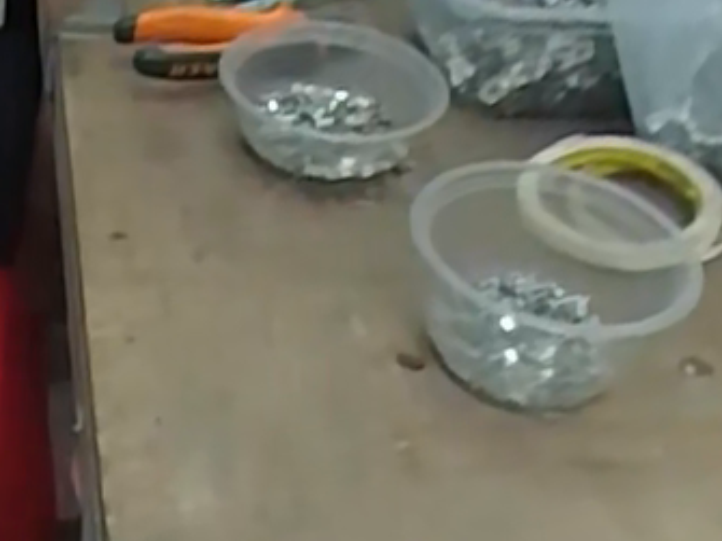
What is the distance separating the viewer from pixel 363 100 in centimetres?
67.5

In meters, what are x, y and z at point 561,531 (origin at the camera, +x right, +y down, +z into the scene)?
(0.073, 0.096, 0.484)

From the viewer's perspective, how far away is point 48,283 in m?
1.000

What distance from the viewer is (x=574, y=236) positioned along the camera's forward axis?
617 mm

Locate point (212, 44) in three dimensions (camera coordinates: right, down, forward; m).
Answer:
(-0.083, -0.126, 0.701)

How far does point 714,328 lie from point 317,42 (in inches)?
10.05

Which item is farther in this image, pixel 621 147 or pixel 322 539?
pixel 621 147

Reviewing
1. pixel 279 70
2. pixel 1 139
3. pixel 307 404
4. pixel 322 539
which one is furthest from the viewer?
pixel 1 139

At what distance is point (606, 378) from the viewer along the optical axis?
1.828ft

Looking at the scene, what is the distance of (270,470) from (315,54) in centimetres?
29.5

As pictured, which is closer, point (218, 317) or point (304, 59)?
point (218, 317)

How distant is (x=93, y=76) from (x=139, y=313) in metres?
0.190

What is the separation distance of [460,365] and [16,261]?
0.544m

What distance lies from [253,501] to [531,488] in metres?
0.109

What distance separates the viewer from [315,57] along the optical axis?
703mm

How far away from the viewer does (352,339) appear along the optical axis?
0.548 m

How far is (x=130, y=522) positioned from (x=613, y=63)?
0.385m

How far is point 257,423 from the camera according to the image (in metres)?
0.497

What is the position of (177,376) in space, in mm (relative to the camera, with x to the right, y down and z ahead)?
(-75, 43, 515)

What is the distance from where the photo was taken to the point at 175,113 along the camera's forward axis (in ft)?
2.200

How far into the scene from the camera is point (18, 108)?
34.11 inches

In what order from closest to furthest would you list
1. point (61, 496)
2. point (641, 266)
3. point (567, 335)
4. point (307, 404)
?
point (307, 404) → point (567, 335) → point (641, 266) → point (61, 496)

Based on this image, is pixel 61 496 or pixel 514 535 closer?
pixel 514 535
